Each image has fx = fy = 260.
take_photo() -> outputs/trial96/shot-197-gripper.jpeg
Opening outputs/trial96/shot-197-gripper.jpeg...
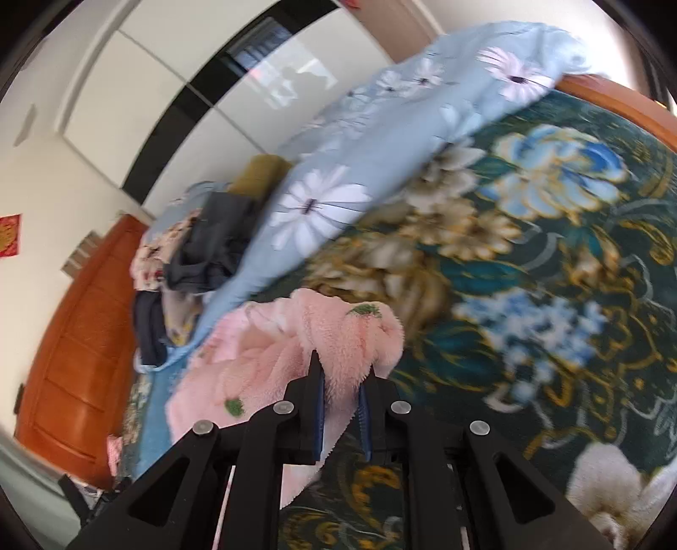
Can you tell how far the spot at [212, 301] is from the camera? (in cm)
~55.3cm
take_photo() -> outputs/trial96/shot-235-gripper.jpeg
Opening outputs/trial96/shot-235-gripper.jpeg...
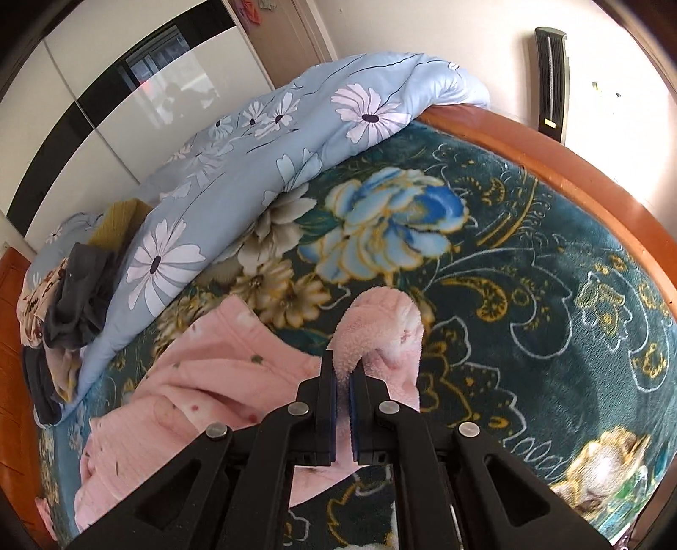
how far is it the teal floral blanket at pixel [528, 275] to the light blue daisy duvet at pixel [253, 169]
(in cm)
~38.7cm
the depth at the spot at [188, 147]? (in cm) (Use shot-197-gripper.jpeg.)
~139.5cm
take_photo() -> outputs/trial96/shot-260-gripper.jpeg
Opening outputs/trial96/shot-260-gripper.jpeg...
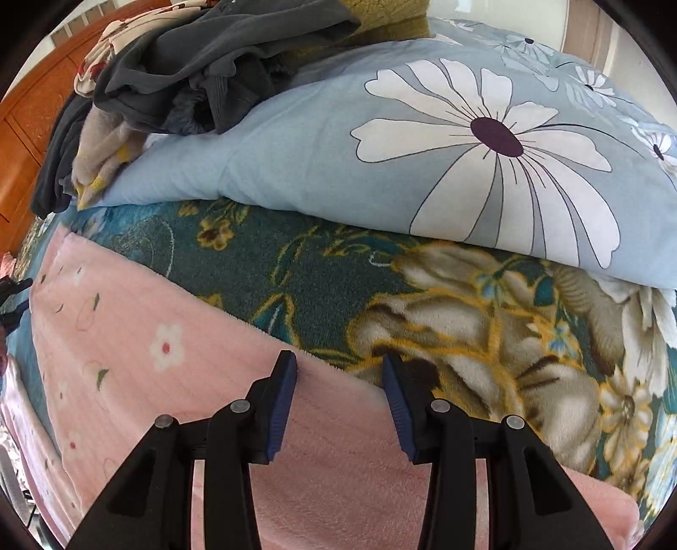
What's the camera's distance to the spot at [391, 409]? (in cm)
~9.7cm
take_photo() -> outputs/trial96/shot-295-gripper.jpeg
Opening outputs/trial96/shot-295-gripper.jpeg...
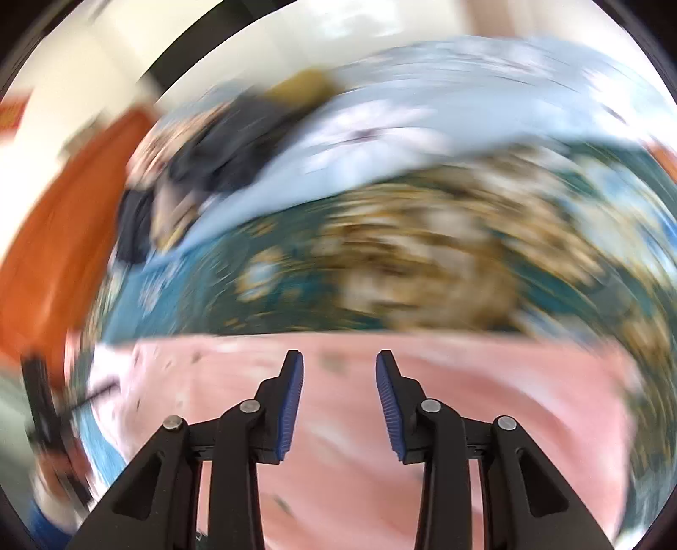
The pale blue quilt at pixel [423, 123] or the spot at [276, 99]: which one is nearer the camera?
the pale blue quilt at pixel [423, 123]
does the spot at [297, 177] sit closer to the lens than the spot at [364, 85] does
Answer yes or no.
yes
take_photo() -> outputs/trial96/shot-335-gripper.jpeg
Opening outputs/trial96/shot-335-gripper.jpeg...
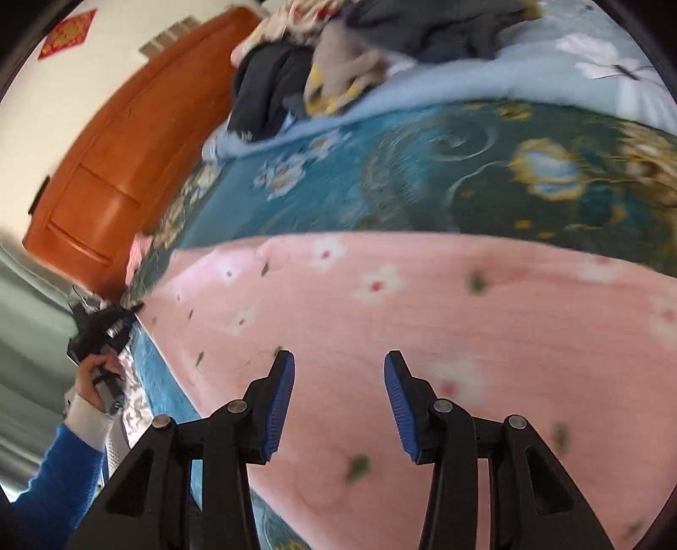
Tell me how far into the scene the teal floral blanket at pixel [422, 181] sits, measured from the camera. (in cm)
~22.1cm
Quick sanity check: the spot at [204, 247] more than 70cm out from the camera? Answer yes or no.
no
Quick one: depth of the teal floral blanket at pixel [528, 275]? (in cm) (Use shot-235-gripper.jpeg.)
~19.6cm
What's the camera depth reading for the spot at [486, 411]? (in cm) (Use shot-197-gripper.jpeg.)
~15.0cm
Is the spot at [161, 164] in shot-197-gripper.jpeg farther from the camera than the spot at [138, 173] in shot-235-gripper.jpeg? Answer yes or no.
yes
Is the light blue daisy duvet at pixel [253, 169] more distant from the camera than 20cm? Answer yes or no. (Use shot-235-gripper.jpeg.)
yes
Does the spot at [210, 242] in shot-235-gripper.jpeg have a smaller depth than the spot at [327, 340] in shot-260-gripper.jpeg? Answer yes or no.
no
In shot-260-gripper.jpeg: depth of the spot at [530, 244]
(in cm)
~11.9cm
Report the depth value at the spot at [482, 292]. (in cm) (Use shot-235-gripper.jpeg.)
~20.8cm
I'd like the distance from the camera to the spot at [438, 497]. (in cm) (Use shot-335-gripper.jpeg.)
~4.2cm
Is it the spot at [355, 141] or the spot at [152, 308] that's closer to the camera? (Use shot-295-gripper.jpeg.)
the spot at [355, 141]
